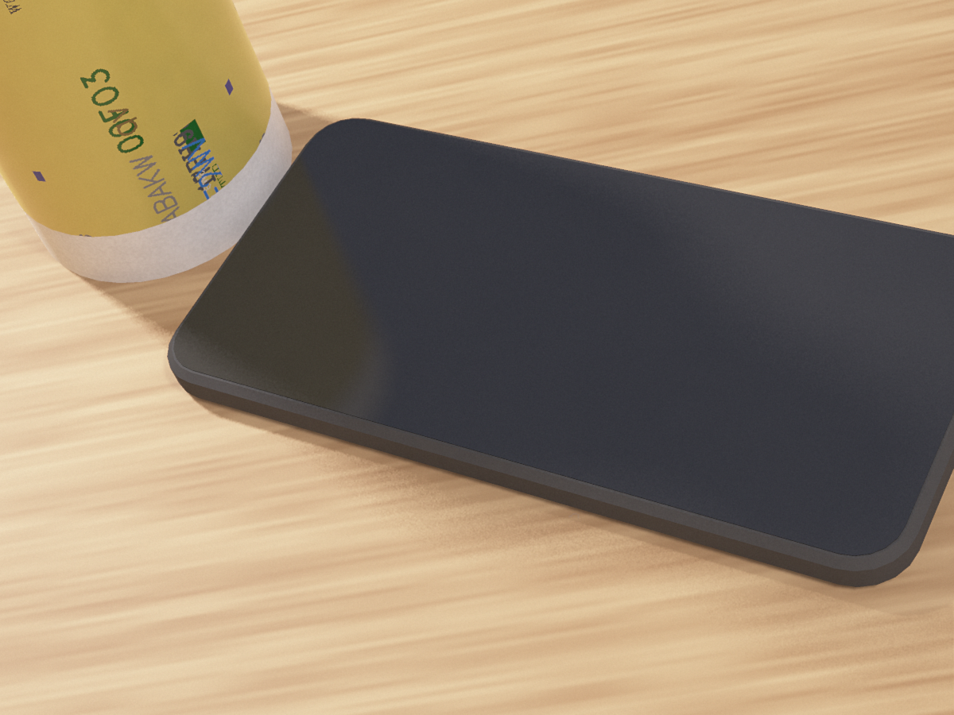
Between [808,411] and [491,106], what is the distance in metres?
0.118

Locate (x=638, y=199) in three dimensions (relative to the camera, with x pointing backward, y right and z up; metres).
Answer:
(-0.379, 0.032, 0.031)

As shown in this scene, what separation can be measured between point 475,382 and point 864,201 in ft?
0.282

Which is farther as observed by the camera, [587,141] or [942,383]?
[587,141]

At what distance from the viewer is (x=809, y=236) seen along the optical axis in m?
0.363

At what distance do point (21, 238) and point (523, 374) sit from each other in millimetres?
134

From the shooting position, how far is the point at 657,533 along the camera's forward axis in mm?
339

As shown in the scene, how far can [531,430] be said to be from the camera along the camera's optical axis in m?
0.349

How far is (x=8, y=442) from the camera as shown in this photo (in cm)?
39.0

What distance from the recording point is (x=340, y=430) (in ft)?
1.197

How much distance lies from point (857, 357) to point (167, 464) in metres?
0.135

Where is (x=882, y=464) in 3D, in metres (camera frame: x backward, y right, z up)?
(-0.327, 0.069, -0.018)

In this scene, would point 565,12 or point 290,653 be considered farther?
point 565,12

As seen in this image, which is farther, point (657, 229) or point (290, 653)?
point (657, 229)

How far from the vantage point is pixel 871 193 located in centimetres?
37.7

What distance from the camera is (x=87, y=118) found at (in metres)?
0.374

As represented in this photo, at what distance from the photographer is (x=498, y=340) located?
365 millimetres

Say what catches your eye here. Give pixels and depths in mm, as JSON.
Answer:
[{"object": "phone", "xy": [599, 342], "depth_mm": 359}]
